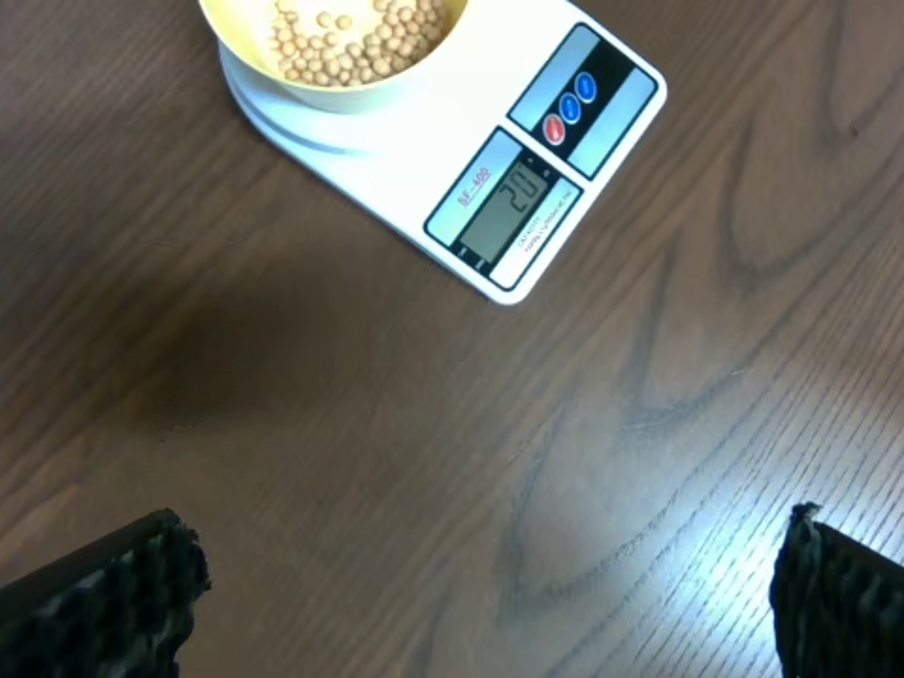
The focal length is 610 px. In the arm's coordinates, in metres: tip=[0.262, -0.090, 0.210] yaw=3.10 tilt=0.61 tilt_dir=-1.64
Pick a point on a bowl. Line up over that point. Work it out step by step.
Bowl: at (338, 38)
Where the gripper would land: (482, 471)
Offset right in the image ~ -0.068 m
Offset up in the image ~ 0.197 m
Image right, in the arm's axes = (cos(yaw), sin(yaw)) = (cos(3.10), sin(3.10)) = (-0.999, 0.042)
Image up, in the arm's axes = (-sin(yaw), cos(yaw)) = (-0.042, -0.999)
Move = offset right * image right + offset up * image up = -0.068 * (-0.999, 0.042) + 0.197 * (-0.042, -0.999) = (0.060, -0.200) m
Goal = tip + move = (0.262, -0.090) + (0.060, -0.200) = (0.322, -0.290) m
Distance to move = sqrt(0.060**2 + (-0.200)**2) = 0.209 m
Lined up before the move (within 0.02 m)? 0.209 >= 0.02, so no
